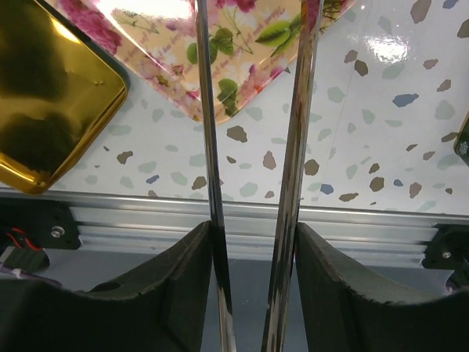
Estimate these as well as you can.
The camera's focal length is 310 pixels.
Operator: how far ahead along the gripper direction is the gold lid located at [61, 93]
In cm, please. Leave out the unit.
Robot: 13.5
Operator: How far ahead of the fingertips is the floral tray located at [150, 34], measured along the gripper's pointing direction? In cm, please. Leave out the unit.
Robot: 14.0
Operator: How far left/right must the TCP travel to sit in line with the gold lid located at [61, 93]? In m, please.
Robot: left by 0.155
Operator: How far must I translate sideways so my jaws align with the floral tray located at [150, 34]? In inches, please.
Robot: left by 2.9
